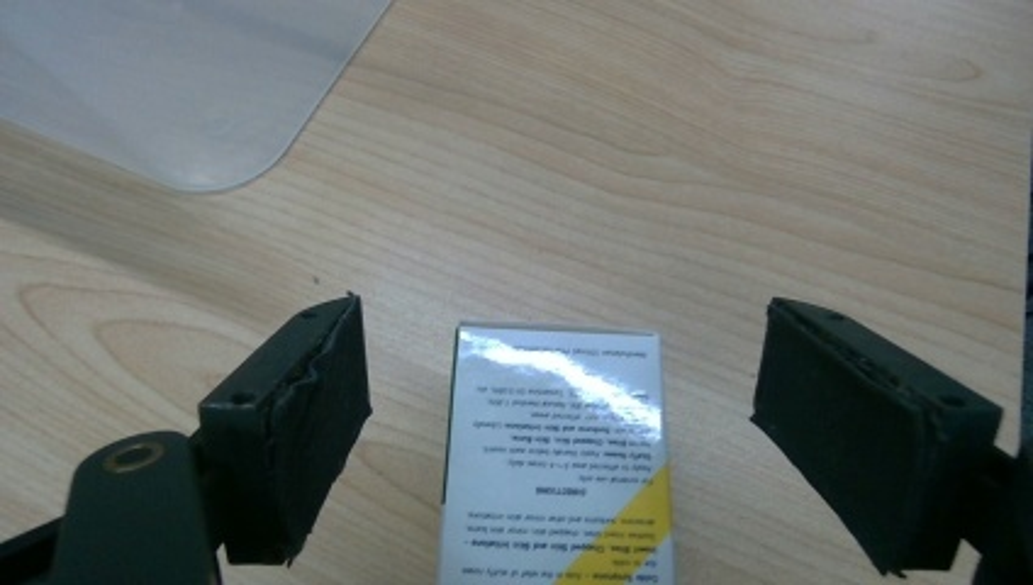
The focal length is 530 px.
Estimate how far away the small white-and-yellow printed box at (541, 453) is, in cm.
10.6
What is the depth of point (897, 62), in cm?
21.1
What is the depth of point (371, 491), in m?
0.14
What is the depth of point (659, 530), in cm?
10.2
